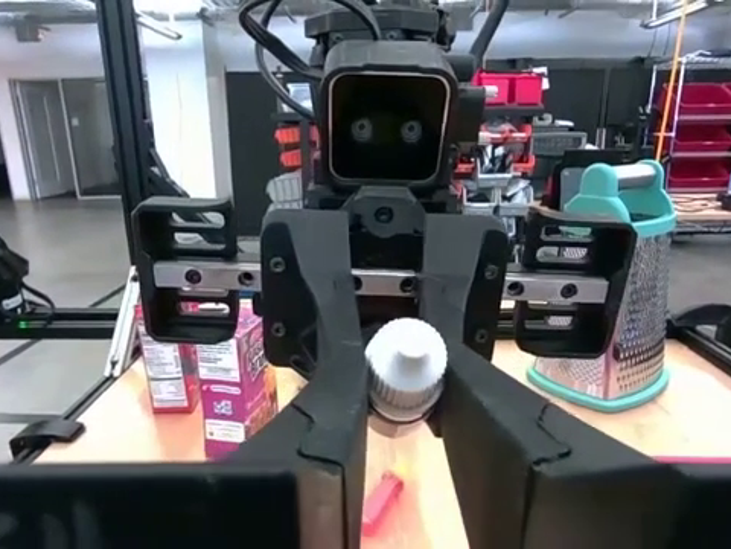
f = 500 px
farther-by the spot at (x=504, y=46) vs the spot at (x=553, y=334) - 455 centimeters
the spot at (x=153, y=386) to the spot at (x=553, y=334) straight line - 42 centimeters
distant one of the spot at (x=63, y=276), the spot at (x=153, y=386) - the spot at (x=63, y=276)
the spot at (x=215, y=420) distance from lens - 42 centimeters
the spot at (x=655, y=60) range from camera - 452 centimeters
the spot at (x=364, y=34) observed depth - 22 centimeters
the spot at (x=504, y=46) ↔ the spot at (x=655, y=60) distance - 134 centimeters
